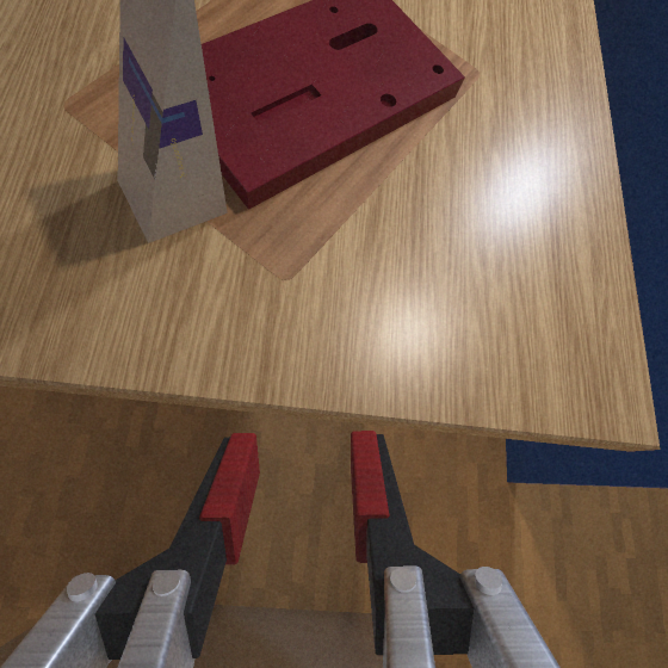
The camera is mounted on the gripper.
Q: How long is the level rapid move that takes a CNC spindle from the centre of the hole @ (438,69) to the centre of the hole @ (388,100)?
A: 5.4 cm
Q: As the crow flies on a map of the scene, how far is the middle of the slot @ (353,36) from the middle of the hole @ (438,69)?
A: 6.9 cm
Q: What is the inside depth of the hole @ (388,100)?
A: 0.6 cm
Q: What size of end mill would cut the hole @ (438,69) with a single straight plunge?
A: 0.9 cm
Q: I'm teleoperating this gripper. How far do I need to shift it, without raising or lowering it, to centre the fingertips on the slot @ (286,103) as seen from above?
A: 23.9 cm
